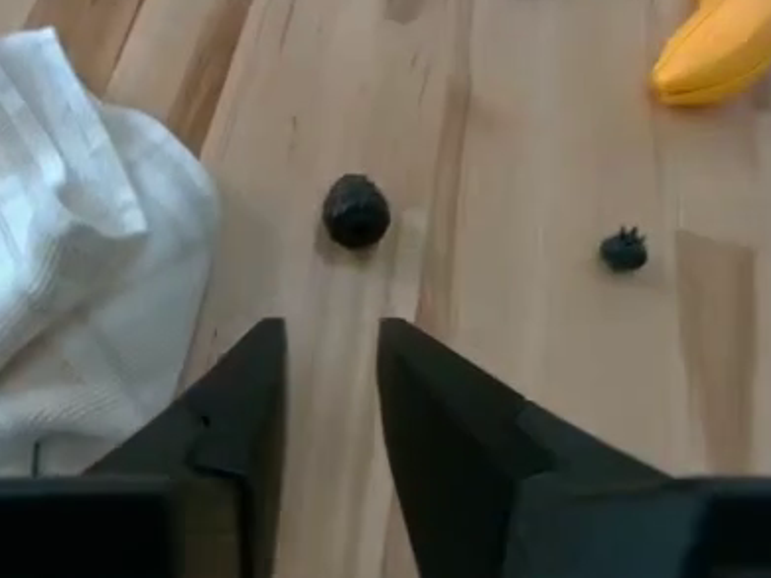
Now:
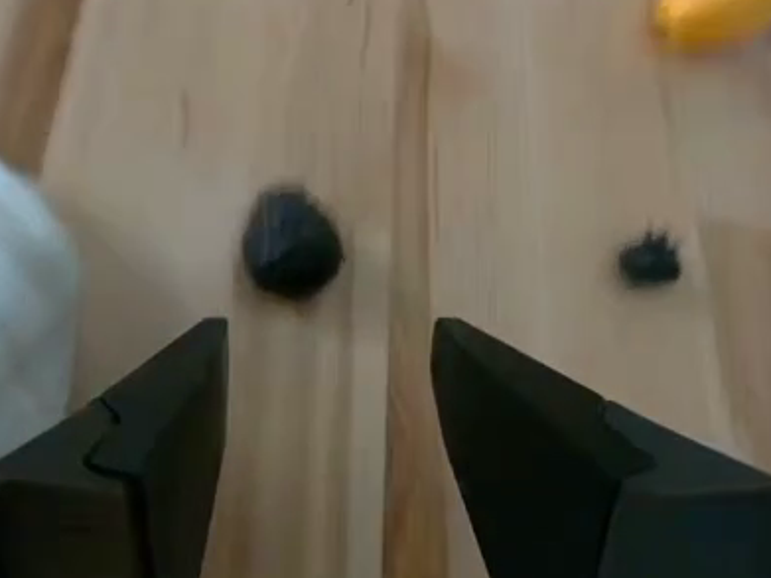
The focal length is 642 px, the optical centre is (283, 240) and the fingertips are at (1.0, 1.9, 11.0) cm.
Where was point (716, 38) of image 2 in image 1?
[701, 99]
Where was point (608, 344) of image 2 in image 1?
[586, 312]
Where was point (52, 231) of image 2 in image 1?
[207, 185]
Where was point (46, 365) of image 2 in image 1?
[195, 262]
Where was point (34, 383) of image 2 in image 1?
[187, 271]
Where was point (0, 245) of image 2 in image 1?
[178, 186]
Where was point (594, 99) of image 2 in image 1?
[595, 139]
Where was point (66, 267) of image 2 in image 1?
[213, 209]
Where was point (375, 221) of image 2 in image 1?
[418, 206]
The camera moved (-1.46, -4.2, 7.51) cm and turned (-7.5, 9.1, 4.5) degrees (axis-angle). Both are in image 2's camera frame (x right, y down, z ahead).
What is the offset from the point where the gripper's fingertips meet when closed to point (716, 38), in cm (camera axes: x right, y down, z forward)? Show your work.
Match in image 1: (701, 99)
Lens distortion: small
Without the rotation = (701, 99) rotated by (7.5, -9.1, -4.5) degrees = (567, -4)
Shift in x = 567 - 716 = -149 px
Pixels from centre = 567 - 283 = 284 px
Depth = (focal length × move right - pixels from centre × move ahead) / shift = (642 × (-1.46) - 284 × 7.51) / (-149) = (-937.32 - 2132.84) / (-149) = -3070.16 / (-149) = 20.6 cm
Right of the camera ≈ 14.1 cm
Down from the camera ≈ -6.6 cm
Offset = (right, down, depth) - fingertips = (14.1, -6.6, 20.6) - (1.0, 1.9, 11.0) = (13.1, -8.5, 9.6) cm
Between the fingers? no
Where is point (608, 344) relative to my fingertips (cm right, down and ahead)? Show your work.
Match in image 1: (586, 312)
Lens distortion: small
Without the rotation = (586, 312) rotated by (7.5, -9.1, -4.5) degrees = (469, 207)
Shift in x = 469 - 608 = -139 px
Pixels from centre = 469 - 283 = 186 px
Depth = (focal length × move right - pixels from centre × move ahead) / shift = (642 × (-1.46) - 186 × 7.51) / (-139) = (-937.32 - 1396.86) / (-139) = -2334.18 / (-139) = 16.8 cm
Right of the camera = (x - centre x) × depth / focal length = (608 - 283) × 16.8 / 642 = 8.5 cm
Down from the camera = (y - centre y) × depth / focal length = (344 - 240) × 16.8 / 642 = 2.7 cm
Offset = (right, down, depth) - fingertips = (8.5, 2.7, 16.8) - (1.0, 1.9, 11.0) = (7.5, 0.8, 5.8) cm
Between the fingers? no
